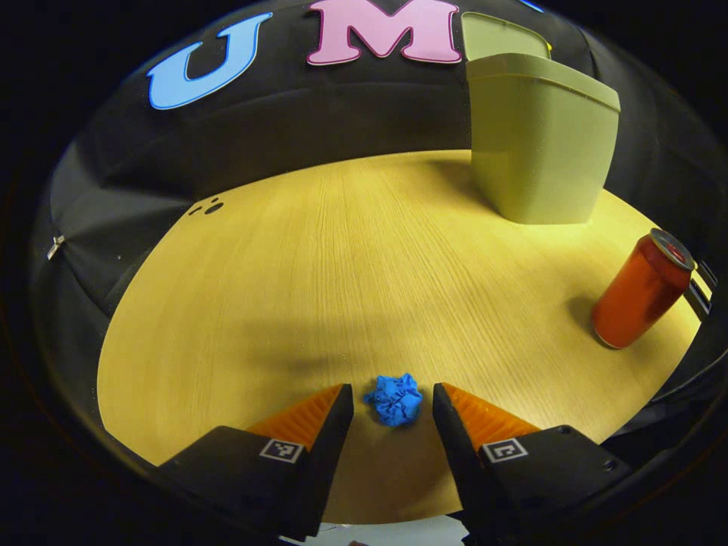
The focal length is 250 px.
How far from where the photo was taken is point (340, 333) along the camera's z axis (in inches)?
7.78

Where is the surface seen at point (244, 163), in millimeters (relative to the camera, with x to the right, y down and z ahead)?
(-317, -322, 518)

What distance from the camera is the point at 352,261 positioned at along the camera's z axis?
26.6cm

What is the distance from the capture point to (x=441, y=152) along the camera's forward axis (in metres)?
0.561

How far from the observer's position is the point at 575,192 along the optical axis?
0.220 m

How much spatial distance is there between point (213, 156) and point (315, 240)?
1.514 feet

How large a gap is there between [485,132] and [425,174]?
181 mm

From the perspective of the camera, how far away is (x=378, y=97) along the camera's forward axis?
1.350 ft

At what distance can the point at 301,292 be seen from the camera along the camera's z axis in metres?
0.241

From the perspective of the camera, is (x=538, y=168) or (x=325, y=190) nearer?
(x=538, y=168)

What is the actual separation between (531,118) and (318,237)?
32.1cm

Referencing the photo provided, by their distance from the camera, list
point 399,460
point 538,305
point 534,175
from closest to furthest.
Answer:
point 399,460 → point 538,305 → point 534,175

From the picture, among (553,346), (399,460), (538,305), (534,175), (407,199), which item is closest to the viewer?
(399,460)

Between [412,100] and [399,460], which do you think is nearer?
[399,460]

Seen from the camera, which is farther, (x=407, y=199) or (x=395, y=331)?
(x=407, y=199)

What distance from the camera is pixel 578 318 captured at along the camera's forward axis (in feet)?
0.515

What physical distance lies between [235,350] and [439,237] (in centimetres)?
26.1

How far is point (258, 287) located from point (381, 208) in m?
0.214

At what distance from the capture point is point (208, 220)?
455 millimetres

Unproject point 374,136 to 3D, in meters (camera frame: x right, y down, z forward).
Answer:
(0.018, -0.385, 0.517)

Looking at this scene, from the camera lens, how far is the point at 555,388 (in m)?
0.120

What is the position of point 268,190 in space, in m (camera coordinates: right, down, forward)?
(-0.225, -0.217, 0.507)

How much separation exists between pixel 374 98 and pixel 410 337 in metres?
0.556
